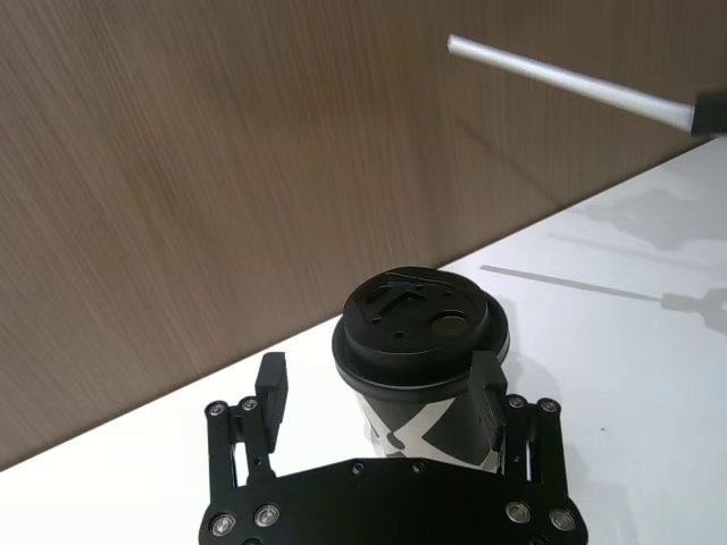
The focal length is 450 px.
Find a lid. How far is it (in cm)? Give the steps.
Position in the image: (407, 334)
Opposite edges: (334, 334), (508, 334)
Apparent span = 508 − 334 = 174 px
Physical span ≈ 8.5 cm
Depth = focal length × physical span ÷ apparent span = 450 × 8.5 ÷ 174 = 22.0 cm
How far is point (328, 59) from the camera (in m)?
0.334
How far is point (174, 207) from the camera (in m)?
0.325
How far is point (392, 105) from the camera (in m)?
0.371
